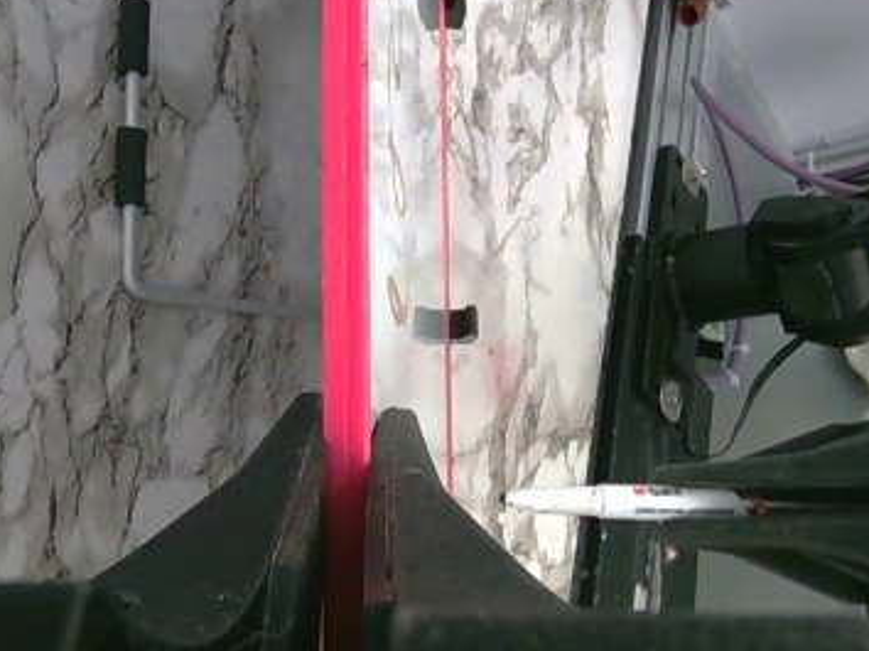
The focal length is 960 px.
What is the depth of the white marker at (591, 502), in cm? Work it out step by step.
Physical span ~ 7.1 cm
Edge pixels: (506, 502), (749, 502)
Apparent span = 749 - 506 = 243 px
Distance = focal length * physical span / apparent span = 960 * 7.1 / 243 = 28.0 cm
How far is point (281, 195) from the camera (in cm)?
38.2
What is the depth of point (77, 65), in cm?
31.7
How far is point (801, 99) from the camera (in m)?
0.910
